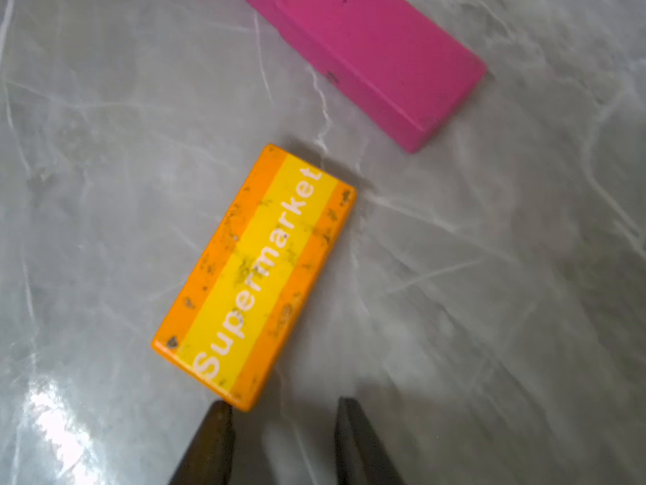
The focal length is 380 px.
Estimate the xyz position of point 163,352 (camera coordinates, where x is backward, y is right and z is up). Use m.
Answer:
(-0.091, -0.038, -0.024)

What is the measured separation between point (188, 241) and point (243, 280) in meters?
0.03

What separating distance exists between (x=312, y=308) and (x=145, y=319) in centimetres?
4.7

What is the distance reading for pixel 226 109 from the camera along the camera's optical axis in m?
0.12

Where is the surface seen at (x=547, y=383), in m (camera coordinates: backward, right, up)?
(-0.110, 0.057, -0.033)

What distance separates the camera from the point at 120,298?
106 mm

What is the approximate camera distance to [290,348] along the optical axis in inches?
4.22

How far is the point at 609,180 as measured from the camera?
0.399ft

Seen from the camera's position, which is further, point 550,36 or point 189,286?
point 550,36

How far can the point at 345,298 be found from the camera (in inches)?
4.35

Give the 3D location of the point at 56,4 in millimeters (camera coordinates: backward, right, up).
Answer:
(-123, -97, 81)

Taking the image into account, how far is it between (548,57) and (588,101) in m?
0.02

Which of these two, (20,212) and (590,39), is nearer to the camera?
(20,212)

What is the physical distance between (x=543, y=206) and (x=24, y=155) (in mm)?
160

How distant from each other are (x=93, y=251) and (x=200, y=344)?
4.7 cm

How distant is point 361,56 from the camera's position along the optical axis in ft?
0.36

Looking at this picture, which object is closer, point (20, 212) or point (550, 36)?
point (20, 212)

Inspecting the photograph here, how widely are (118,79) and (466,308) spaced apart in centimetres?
12.7

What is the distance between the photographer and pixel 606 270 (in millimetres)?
116

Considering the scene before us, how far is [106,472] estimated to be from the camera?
0.10 meters

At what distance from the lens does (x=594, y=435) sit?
0.11 meters
